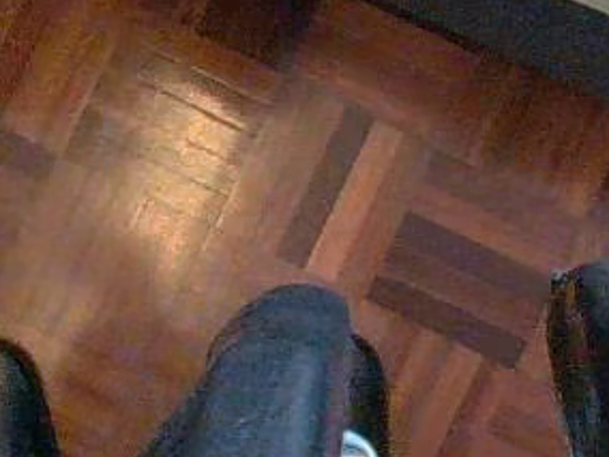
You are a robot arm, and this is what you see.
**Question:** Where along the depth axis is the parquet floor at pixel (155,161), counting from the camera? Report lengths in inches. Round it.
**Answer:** 27 inches

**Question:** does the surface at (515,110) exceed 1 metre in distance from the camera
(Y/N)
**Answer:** N

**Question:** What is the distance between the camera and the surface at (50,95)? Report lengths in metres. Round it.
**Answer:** 0.69 metres

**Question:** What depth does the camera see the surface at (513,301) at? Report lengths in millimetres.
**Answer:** 663 millimetres

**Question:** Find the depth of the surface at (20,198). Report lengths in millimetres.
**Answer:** 690 millimetres

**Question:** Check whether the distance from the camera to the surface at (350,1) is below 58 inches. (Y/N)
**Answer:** Y

